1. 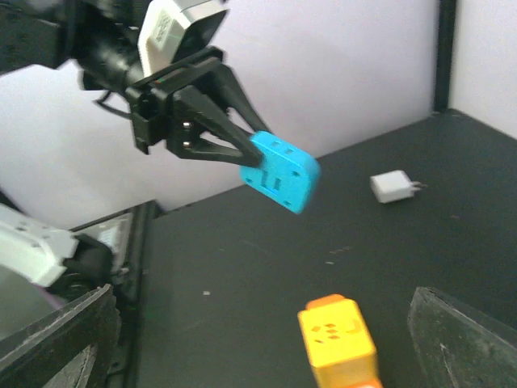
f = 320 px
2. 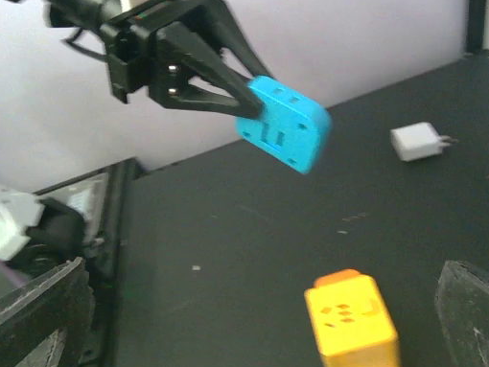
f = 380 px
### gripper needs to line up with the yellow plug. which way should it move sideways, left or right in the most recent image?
Right.

